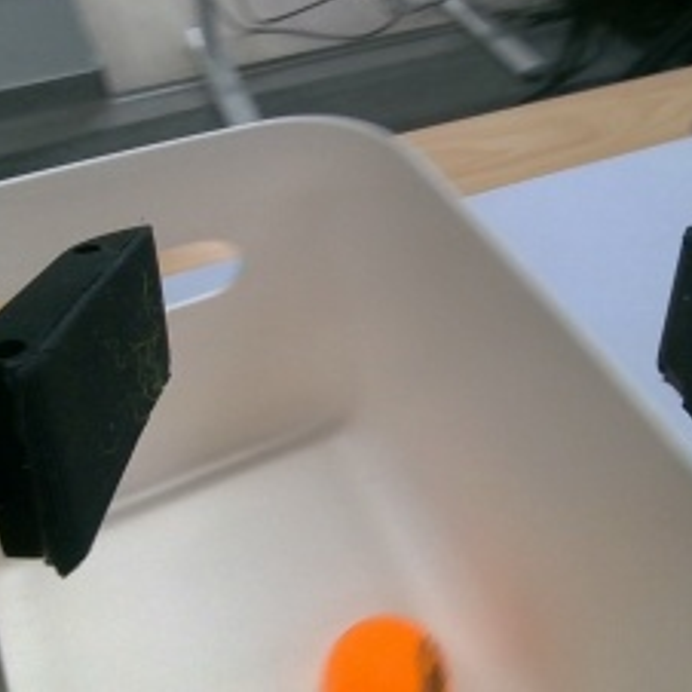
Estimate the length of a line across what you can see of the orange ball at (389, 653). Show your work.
Real span ≈ 3.7 cm
Endpoints: (332, 653), (439, 653)
Span in pixels = 439 - 332 = 107 px
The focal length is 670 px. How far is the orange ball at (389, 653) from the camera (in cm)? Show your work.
Depth = focal length × real span / span in pixels = 670 × 3.7 / 107 = 23.2 cm
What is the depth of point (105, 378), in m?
0.085
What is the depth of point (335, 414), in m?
0.290
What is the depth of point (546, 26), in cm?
202.9
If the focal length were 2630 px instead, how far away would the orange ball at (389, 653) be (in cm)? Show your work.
Depth = focal length × real span / span in pixels = 2630 × 3.7 / 107 = 90.9 cm
